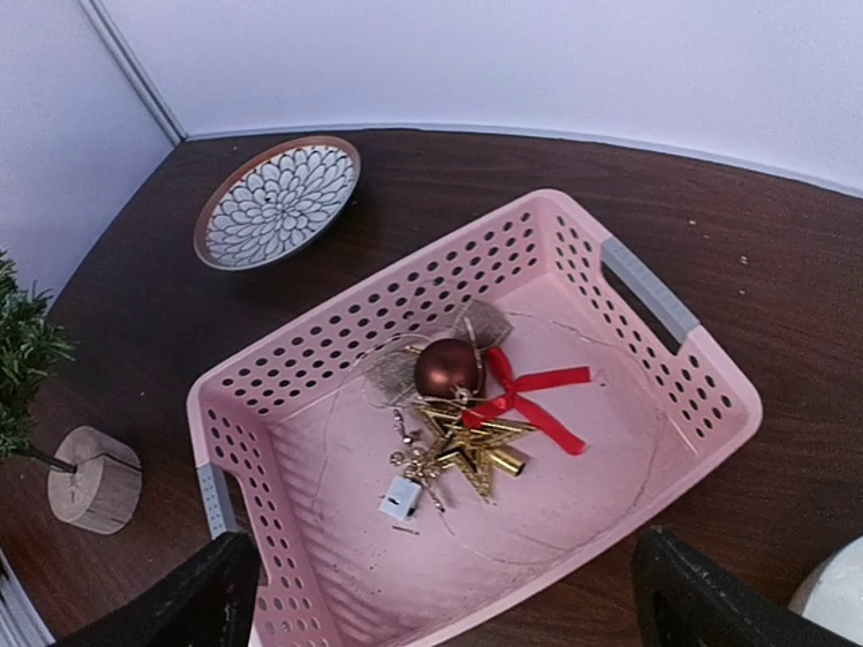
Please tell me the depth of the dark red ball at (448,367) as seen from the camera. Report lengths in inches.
11.8 in
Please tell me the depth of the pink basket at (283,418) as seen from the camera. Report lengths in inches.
13.6 in
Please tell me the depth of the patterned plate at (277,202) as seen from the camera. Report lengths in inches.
19.6 in
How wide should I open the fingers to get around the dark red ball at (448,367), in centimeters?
4.4 cm
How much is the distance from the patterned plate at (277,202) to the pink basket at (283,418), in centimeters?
27.2 cm
